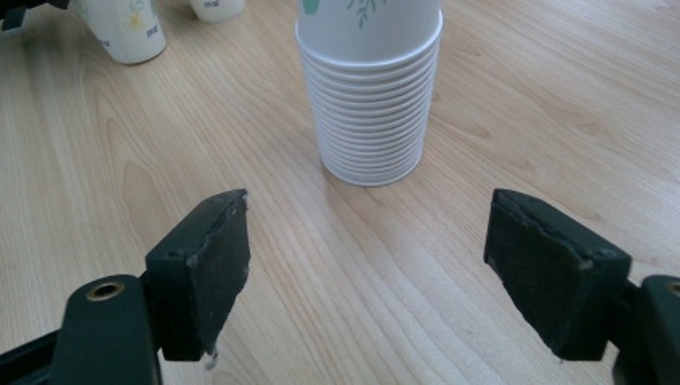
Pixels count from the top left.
Guess how far the point at 677,257 is from the lens. [metres] No need to be exact. Tell me briefly. Measured from the camera, the point at 677,257 is 0.19 metres away.
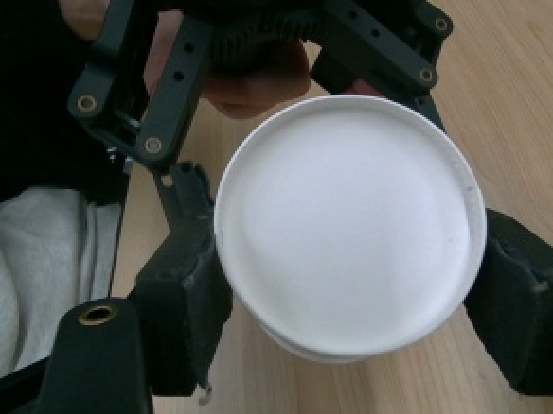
Guess how far the point at 78,171 is from the lens. [metres] No need to be exact. Tell me briefly. Measured from the camera, the point at 78,171 is 0.37 metres away.
